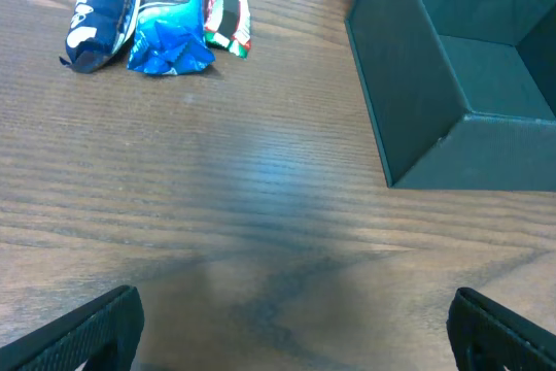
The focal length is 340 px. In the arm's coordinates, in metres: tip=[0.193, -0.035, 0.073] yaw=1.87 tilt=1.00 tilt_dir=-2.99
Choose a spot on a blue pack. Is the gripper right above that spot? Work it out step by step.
Blue pack: pixel (103, 19)
Going straight down, the gripper lands at: (250, 336)
Offset right in the picture ≈ -0.110 m
Offset up in the picture ≈ 0.174 m
Picture right, in the arm's axes = (cos(yaw), sin(yaw)) = (cos(1.87), sin(1.87)) = (-0.295, 0.956)
Picture up, in the arm's axes = (-sin(yaw), cos(yaw)) = (-0.956, -0.295)
Move = offset right × picture right + offset up × picture up = -0.110 × (-0.295, 0.956) + 0.174 × (-0.956, -0.295) = (-0.134, -0.156) m
New position = tip + move = (0.193, -0.035) + (-0.134, -0.156) = (0.059, -0.191) m
Length of the move = √((-0.134)² + (-0.156)²) = 0.206 m
Lined up (within 0.02 m)? 0.206 ≥ 0.02, so no
